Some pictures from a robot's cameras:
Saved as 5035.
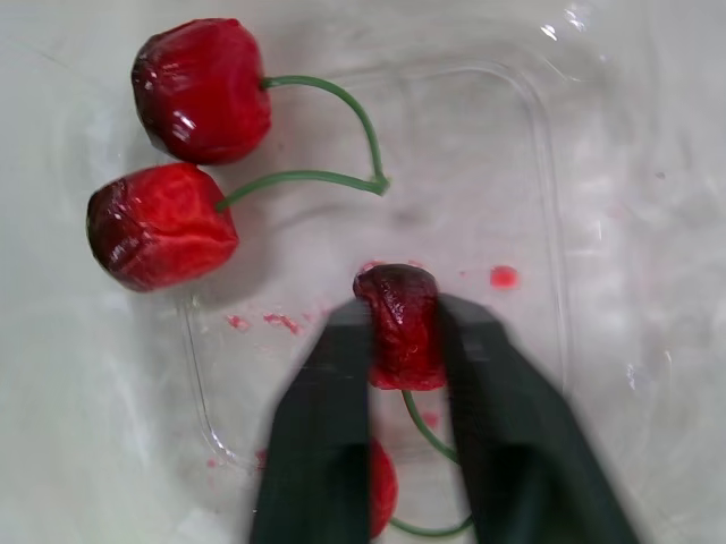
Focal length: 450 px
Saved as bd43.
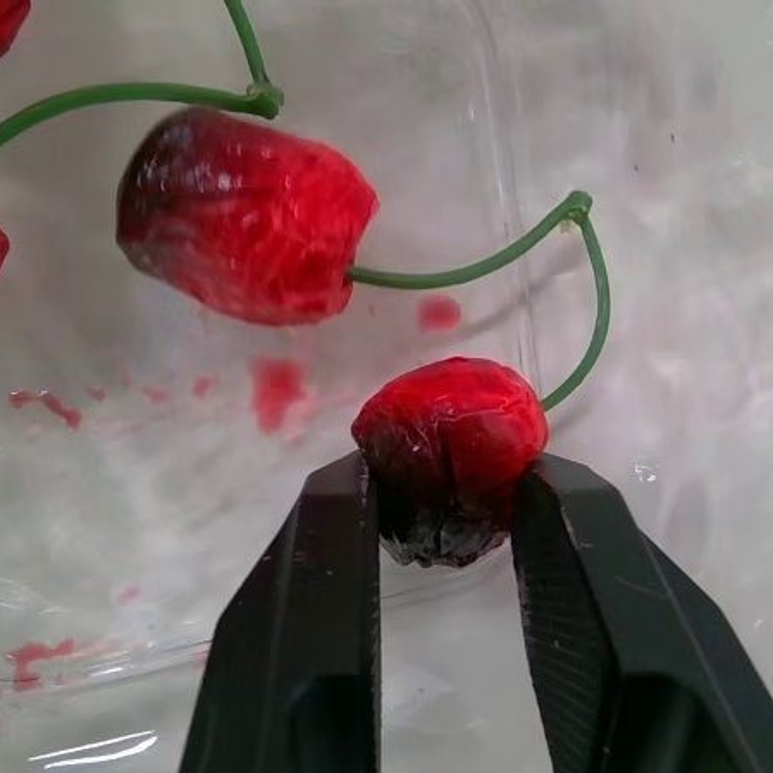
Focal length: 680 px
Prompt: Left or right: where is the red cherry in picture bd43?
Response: Left.

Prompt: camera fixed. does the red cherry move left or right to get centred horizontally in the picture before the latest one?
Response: Right.

